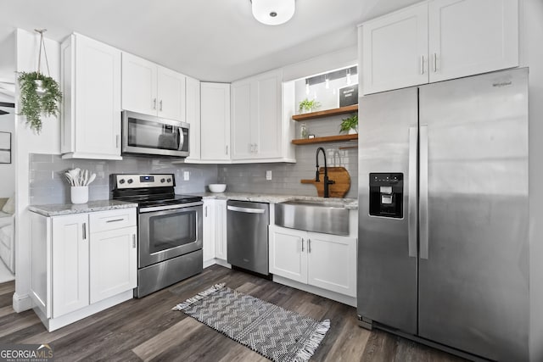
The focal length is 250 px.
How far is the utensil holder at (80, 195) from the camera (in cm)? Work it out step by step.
Endpoints: (70, 195), (88, 195)
True size ≈ 17.0 cm
Size in the image = 88 - 70 = 18 px
Depth = focal length · true size / size in the image = 250 · 17.0 / 18 = 236.1 cm
